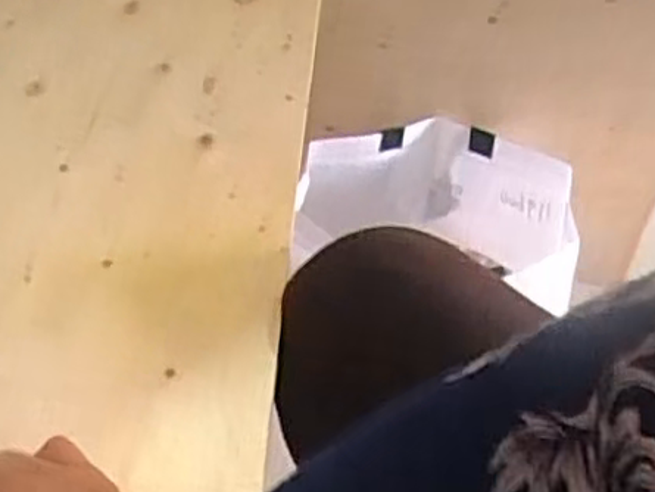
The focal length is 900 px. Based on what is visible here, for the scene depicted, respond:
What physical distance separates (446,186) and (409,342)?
54.6 cm

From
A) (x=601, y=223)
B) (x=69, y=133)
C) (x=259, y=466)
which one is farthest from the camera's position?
(x=601, y=223)

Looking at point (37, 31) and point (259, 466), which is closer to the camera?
point (259, 466)

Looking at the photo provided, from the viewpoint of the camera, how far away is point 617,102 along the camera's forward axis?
1.08 m

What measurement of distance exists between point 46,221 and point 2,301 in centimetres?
7.6

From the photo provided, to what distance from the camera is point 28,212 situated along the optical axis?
613 millimetres

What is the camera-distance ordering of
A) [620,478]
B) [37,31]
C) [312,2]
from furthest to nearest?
[312,2] > [37,31] > [620,478]

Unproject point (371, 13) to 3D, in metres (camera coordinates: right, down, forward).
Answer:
(0.049, -0.258, 1.012)

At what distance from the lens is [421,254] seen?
0.56m

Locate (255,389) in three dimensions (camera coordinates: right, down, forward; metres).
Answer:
(-0.041, 0.082, 0.518)

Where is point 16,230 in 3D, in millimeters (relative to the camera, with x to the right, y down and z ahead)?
(-211, -10, 597)

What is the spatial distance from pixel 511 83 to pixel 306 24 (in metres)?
0.25

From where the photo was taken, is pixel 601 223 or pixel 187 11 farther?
pixel 601 223

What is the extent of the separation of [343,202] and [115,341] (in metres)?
0.56

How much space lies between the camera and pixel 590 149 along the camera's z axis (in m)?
1.11

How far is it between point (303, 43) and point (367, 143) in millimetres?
133

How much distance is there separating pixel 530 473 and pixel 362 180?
746mm

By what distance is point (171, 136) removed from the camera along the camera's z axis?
691mm

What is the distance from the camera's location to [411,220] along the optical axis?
1137 millimetres

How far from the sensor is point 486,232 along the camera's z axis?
3.666 feet

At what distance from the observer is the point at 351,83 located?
1.07 m

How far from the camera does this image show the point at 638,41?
1027mm

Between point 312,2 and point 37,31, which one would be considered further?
point 312,2
